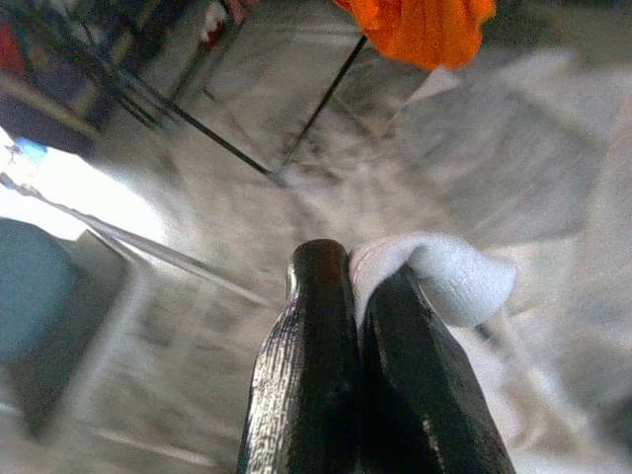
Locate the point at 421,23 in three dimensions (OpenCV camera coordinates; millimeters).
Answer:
(171, -360, 672)

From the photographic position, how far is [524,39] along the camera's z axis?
897 mm

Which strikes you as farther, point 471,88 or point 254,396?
point 471,88

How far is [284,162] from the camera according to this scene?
3.839 feet

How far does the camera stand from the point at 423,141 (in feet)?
3.08

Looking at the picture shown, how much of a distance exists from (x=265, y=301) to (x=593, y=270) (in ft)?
2.31

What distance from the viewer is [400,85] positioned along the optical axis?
3.391 feet

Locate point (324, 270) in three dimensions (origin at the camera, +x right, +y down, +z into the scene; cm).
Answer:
(0.1, 0.6, 7.4)

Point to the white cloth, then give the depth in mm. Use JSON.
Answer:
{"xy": [444, 276], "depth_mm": 86}

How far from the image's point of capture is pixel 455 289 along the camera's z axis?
0.287 ft

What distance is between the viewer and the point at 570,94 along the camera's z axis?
0.82 metres

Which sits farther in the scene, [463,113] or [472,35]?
[463,113]

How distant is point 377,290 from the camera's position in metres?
0.07

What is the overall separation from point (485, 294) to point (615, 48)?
3.259ft

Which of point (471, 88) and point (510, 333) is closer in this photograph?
point (510, 333)

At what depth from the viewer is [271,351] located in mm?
63

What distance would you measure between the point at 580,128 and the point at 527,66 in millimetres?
187

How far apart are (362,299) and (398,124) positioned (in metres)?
0.98
